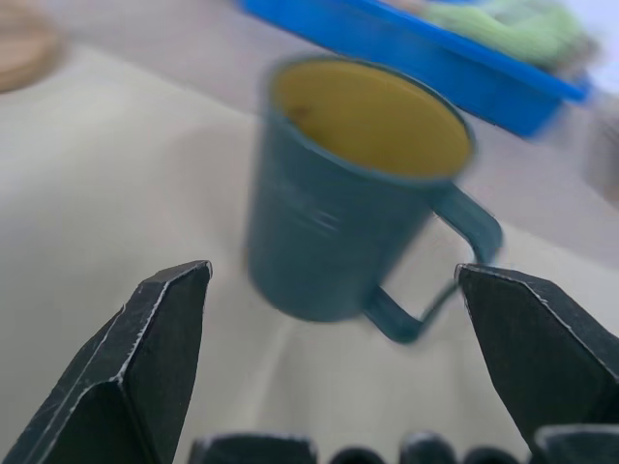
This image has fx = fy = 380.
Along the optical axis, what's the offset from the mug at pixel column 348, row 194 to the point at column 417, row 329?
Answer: It's 49 millimeters farther away.
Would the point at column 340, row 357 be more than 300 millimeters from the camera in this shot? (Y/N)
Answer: N
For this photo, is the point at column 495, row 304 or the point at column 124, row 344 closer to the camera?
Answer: The point at column 124, row 344 sits closer.
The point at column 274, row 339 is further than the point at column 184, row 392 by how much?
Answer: Around 84 millimeters deeper.
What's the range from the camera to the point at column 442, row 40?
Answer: The point at column 442, row 40 sits about 315 millimeters away.
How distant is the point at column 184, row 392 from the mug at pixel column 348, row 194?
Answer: Around 69 millimeters.
